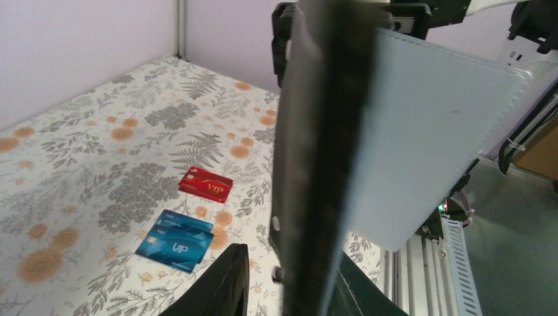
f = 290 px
Query: The gripper needs to line up with the red credit card; what side-to-side move does that take (centimeters)? Answer in JSON. Positive means right.
Result: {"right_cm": -14.8}
Query: Along the approach direction, how far is the red credit card past the fingertips (centimeters)? Answer in JSON.
Result: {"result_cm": 37.5}
